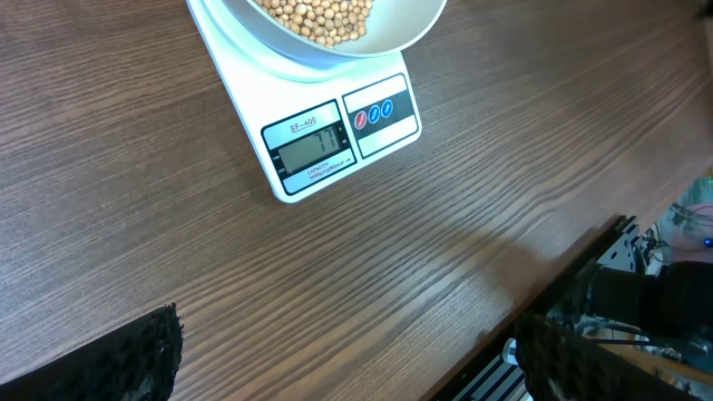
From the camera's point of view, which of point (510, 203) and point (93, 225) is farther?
point (510, 203)

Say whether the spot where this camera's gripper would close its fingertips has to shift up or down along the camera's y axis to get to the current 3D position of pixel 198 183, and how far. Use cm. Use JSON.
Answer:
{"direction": "up", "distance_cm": 4.7}

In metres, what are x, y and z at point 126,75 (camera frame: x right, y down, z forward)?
(-0.152, -0.083, 0.236)

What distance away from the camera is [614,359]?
0.068m

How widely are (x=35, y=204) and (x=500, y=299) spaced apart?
426 mm

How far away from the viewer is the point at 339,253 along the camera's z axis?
1.032 ft

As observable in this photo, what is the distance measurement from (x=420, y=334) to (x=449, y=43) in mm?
296

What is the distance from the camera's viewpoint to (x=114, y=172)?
23.4 centimetres

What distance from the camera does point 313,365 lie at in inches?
12.05

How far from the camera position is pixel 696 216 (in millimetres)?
1697

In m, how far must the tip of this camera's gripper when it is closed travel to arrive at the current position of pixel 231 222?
0.199

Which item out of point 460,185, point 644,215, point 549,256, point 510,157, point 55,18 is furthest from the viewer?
point 644,215

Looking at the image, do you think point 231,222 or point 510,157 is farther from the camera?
point 510,157

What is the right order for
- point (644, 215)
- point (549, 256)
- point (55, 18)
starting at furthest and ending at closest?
point (644, 215)
point (549, 256)
point (55, 18)

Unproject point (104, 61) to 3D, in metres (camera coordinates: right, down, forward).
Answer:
(-0.162, -0.090, 0.230)

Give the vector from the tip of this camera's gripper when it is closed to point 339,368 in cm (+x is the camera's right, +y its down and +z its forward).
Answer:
(-1.5, 11.3, 22.3)

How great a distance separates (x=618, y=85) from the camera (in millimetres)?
527

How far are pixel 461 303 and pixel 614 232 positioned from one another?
11.04 inches

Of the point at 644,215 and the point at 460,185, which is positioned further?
the point at 644,215

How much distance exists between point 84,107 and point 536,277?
47.7 centimetres

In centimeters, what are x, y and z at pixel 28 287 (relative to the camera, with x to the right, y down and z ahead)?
(-19.7, 5.2, 21.5)

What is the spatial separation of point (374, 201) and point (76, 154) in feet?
0.726

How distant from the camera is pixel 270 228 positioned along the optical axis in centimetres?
28.5

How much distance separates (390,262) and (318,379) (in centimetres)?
11.9

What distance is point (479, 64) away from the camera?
38.9 cm

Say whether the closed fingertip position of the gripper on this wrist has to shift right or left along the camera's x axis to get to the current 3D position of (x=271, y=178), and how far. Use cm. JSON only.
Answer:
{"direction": "left", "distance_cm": 6.2}

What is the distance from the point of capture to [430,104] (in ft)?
1.174
